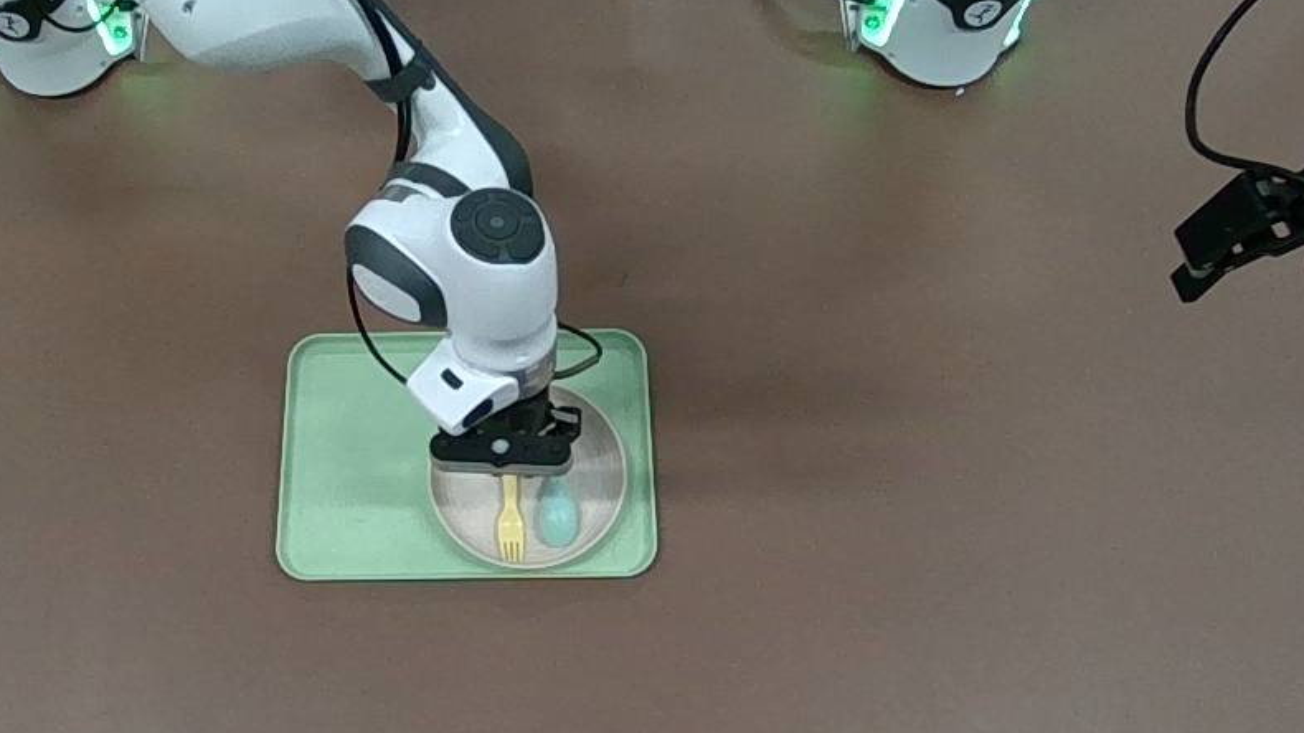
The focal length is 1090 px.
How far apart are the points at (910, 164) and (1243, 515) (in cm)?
50.4
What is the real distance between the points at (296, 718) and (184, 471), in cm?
28.5
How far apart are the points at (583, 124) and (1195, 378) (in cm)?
71.5
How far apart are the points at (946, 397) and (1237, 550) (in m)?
0.310
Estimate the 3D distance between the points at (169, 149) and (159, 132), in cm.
3.0
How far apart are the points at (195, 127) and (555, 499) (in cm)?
62.7
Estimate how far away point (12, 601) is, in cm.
109.1
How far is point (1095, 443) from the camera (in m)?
1.128
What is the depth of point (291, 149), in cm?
127.5
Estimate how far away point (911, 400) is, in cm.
114.4
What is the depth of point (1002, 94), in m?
1.278
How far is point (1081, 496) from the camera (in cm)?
110.5
